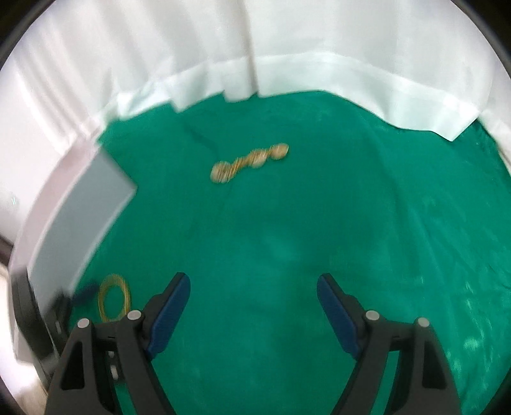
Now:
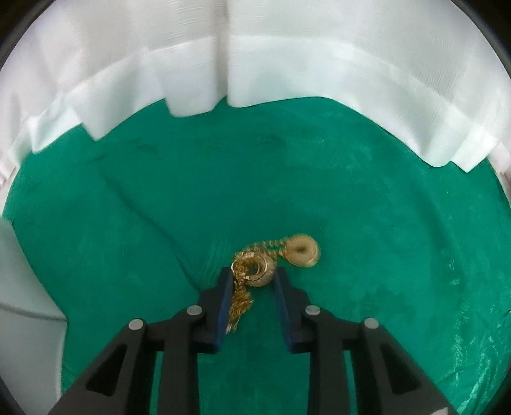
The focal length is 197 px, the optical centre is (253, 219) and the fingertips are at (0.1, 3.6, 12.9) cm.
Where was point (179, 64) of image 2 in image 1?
[229, 71]
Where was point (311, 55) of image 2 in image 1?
[305, 63]
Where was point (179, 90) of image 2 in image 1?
[230, 86]
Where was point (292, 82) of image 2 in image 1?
[295, 81]
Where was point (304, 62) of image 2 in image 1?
[301, 68]
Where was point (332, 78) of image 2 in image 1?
[321, 75]
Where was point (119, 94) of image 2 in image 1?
[195, 85]
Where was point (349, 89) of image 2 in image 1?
[334, 82]
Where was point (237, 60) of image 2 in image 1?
[261, 70]
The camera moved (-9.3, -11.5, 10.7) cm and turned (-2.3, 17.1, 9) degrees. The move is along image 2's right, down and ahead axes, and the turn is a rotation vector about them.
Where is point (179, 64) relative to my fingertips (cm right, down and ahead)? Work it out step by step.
In image 1: (229, 71)
Lens distortion: large, but it mostly cancels out here
Without the rotation = (229, 71) rotated by (2.3, -17.1, -9) degrees = (135, 52)
Parallax in x = 135 - 179 = -44 px
Pixels from centre = 135 - 253 = -118 px
Depth = (focal length * move right - pixels from centre * move ahead) / parallax = (197 * (-9.3) - (-118) * 10.7) / (-44) = (-1832.1 - (-1262.6)) / (-44) = -569.5 / (-44) = 12.9 cm
Right of the camera: about -6.8 cm
Down from the camera: about -14.2 cm
From the fingertips = (right, down, depth) - fingertips = (-6.8, -14.2, 12.9) - (0.1, 3.6, 12.9) = (-6.9, -17.8, 0.0) cm
Between the fingers? no
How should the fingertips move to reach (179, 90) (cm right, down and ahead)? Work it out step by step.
In image 1: (230, 86)
Lens distortion: large, but it mostly cancels out here
Without the rotation = (230, 86) rotated by (2.3, -17.1, -9) degrees = (140, 70)
Parallax in x = 140 - 179 = -39 px
Pixels from centre = 140 - 253 = -113 px
Depth = (focal length * move right - pixels from centre * move ahead) / parallax = (197 * (-9.3) - (-113) * 10.7) / (-39) = (-1832.1 - (-1209.1)) / (-39) = -623 / (-39) = 16.0 cm
Right of the camera: about -7.6 cm
Down from the camera: about -13.3 cm
From the fingertips = (right, down, depth) - fingertips = (-7.6, -13.3, 16.0) - (0.1, 3.6, 12.9) = (-7.7, -16.9, 3.1) cm
Between the fingers? no
